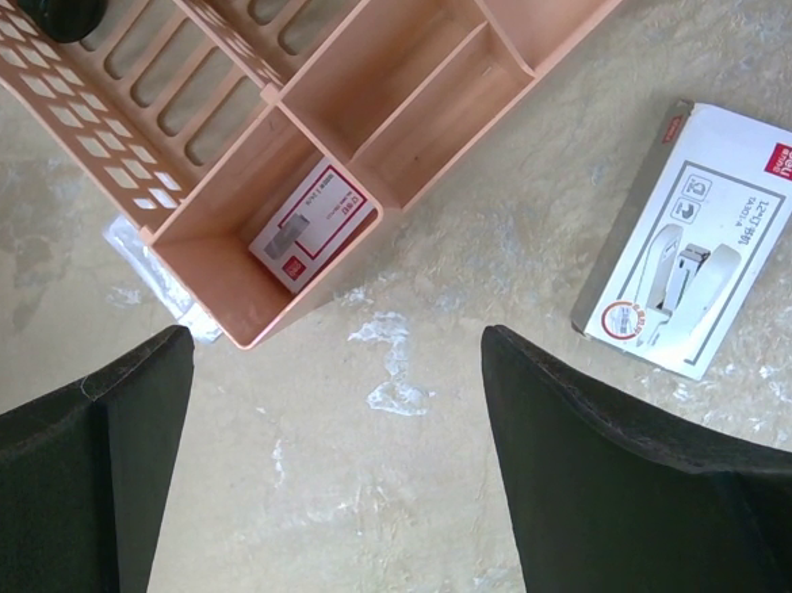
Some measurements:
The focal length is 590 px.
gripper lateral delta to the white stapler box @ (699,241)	right by 6 in
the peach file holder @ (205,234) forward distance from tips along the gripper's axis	4 in
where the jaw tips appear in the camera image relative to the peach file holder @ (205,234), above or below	below
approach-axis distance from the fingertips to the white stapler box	3 in
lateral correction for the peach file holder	left
